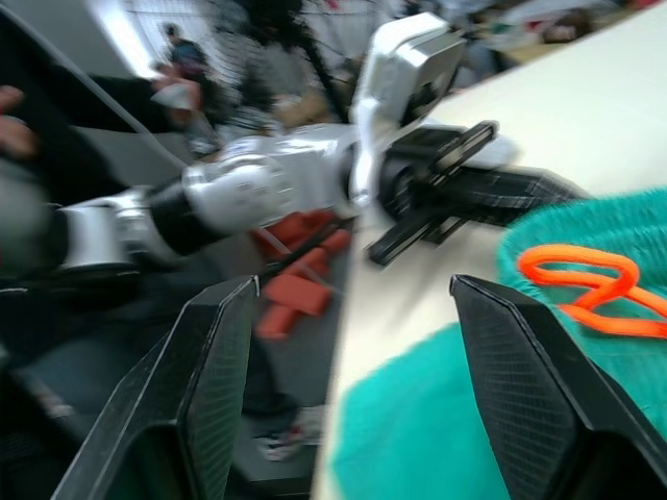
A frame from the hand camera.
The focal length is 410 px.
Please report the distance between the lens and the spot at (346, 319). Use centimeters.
It's about 29.4 centimeters away.
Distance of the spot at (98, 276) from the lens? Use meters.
The camera is 0.270 meters from the spot at (98, 276).
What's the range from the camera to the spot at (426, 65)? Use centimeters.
That's 19.1 centimeters.
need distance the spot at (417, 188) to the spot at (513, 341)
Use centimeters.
Just about 16.5 centimeters.
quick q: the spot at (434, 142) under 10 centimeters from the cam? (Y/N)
N
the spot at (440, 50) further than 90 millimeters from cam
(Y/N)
Y
